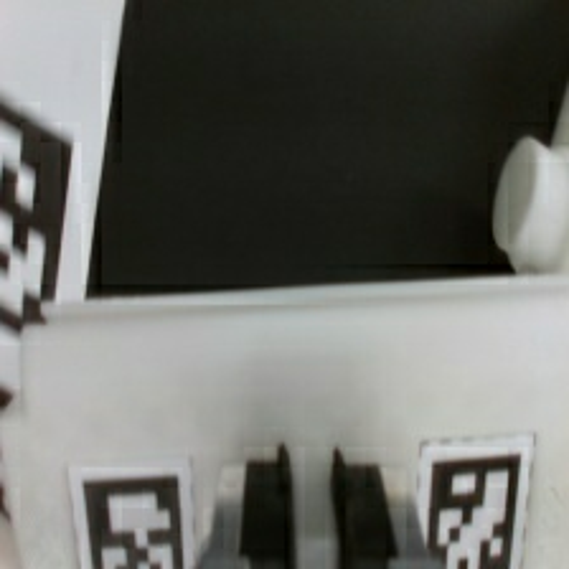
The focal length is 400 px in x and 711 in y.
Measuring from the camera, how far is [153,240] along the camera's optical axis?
15.4 centimetres

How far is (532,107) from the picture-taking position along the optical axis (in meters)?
0.147

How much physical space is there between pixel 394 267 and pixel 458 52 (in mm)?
49

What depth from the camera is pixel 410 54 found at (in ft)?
0.475

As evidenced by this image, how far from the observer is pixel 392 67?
0.145 metres

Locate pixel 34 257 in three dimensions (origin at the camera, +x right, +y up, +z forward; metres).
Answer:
(-0.098, 0.005, 0.155)

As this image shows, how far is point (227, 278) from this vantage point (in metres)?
0.156

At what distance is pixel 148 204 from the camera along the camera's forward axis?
0.152 m

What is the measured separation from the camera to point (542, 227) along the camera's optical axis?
0.388 ft

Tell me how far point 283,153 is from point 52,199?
8.8 centimetres

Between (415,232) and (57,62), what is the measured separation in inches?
5.36

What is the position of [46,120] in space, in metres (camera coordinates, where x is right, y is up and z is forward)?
(-0.088, 0.033, 0.147)

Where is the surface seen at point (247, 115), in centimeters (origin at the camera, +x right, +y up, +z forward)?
(-1.5, 3.4, 14.8)

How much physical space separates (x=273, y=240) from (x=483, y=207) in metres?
0.080

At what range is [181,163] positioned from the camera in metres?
0.150

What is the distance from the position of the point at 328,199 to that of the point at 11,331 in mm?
128

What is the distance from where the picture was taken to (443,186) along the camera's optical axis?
0.151 metres
